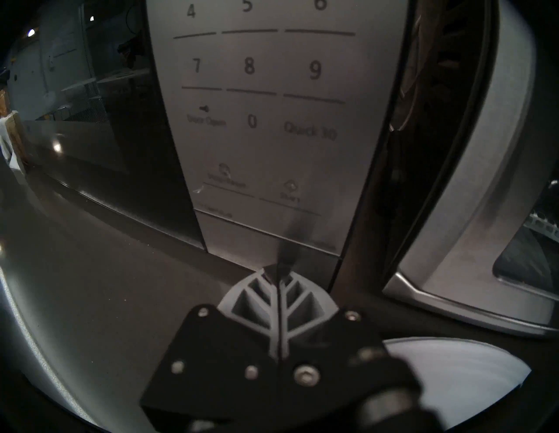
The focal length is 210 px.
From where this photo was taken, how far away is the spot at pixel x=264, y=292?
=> The depth is 9.7 cm.
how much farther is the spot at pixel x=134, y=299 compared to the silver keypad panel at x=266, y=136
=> Around 6.2 cm deeper.
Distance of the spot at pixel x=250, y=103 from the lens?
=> The spot at pixel x=250, y=103 sits about 6.8 cm away.
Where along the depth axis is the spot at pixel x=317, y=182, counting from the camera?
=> About 7.7 cm from the camera.
